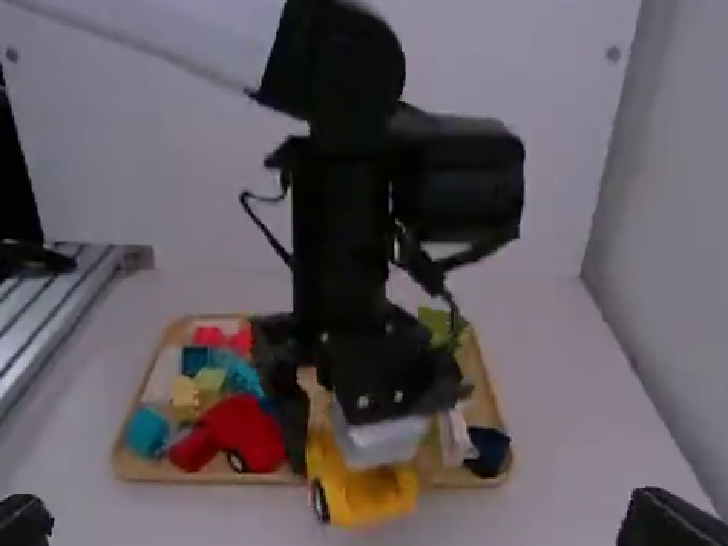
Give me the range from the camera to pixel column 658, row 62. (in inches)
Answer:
About 29.0 inches.
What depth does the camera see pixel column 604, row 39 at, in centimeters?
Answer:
Somewhere near 74.2 centimeters.
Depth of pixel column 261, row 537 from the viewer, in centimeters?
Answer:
Approximately 48.4 centimeters.
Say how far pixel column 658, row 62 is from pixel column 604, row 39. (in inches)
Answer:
Somewhere around 2.7 inches.
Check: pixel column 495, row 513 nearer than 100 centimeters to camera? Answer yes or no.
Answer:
yes
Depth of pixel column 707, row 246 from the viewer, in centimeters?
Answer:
Its depth is about 61.5 centimeters.
